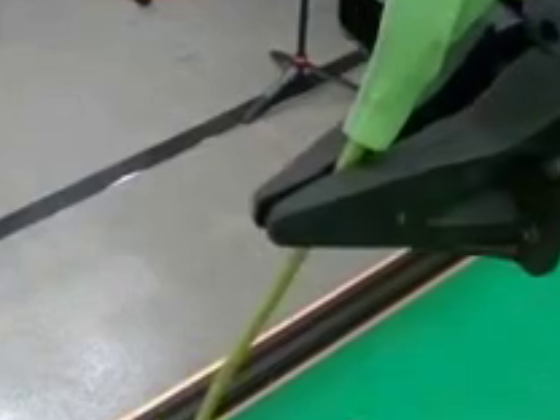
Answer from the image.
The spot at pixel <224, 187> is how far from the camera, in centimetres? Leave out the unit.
216.8
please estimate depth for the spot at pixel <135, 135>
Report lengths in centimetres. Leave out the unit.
232.9
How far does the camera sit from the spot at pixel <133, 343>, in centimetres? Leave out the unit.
173.6
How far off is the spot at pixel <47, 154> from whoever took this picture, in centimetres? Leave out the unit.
225.2
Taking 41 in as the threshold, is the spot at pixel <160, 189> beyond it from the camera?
Yes.
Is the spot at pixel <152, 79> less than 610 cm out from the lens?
Yes.
